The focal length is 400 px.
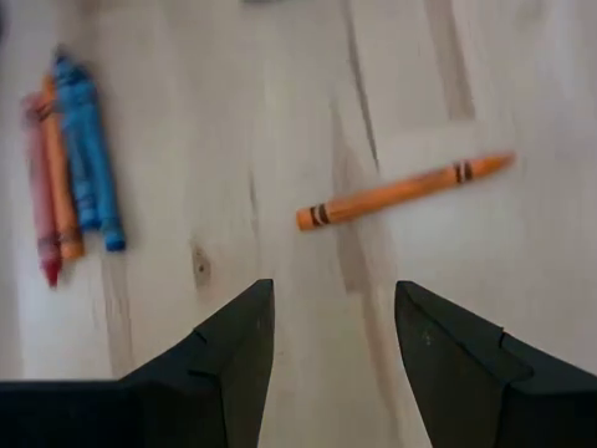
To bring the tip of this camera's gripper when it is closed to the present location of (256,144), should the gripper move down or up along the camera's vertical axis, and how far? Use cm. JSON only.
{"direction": "up", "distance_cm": 5.5}

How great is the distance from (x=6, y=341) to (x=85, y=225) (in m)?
0.068

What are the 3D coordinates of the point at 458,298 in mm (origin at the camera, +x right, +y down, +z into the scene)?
(65, 30, 163)

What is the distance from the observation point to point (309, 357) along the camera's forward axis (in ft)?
0.551

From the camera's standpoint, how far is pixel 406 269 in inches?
6.55

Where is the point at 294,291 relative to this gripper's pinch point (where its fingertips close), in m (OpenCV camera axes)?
(-0.012, 0.009, 0.062)

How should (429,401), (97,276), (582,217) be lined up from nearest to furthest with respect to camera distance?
(429,401)
(582,217)
(97,276)

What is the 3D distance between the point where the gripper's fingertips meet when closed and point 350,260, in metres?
0.062

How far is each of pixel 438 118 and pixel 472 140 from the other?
0.054ft

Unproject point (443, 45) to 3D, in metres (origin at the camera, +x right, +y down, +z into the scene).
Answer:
(0.063, -0.077, 0.174)

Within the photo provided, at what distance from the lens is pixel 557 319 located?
157mm

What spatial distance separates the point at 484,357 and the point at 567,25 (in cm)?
16.8

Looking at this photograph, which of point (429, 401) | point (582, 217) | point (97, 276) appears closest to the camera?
point (429, 401)

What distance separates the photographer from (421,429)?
0.523 feet

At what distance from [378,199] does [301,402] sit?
90 millimetres

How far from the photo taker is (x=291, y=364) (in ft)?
0.553

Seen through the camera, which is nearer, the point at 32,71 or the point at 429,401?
the point at 429,401

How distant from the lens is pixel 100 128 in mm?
188

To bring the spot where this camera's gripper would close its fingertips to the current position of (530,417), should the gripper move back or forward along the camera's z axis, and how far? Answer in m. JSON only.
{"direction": "back", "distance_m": 0.055}

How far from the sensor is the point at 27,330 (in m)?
0.185

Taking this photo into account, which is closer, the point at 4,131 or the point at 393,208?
the point at 393,208

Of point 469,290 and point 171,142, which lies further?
point 171,142

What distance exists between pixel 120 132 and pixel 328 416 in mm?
157

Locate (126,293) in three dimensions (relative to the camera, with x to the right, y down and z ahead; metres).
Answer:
(-0.078, 0.031, 0.181)

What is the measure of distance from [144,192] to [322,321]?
99 mm

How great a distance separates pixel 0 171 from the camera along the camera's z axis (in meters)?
0.195

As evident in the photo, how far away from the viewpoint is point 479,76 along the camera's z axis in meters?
0.170
